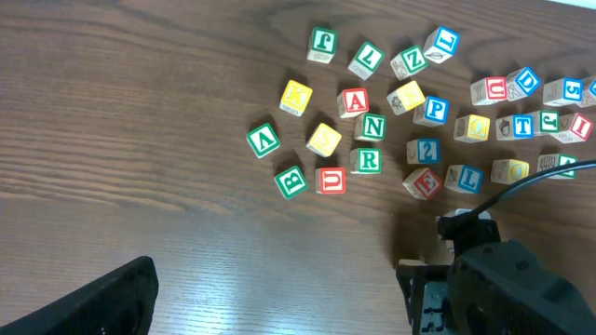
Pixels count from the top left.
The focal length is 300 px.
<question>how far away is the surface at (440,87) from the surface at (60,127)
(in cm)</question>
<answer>48.3 cm</answer>
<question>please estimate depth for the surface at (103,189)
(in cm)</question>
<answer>Roughly 35.3 cm from the viewpoint.</answer>
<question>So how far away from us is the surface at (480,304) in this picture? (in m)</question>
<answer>Somewhere near 0.081 m.</answer>
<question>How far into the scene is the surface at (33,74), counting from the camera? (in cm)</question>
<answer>34.8 cm from the camera.</answer>
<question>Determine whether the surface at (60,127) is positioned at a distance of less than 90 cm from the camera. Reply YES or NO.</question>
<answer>YES</answer>
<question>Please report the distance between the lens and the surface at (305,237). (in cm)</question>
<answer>It's about 38.4 cm away.</answer>
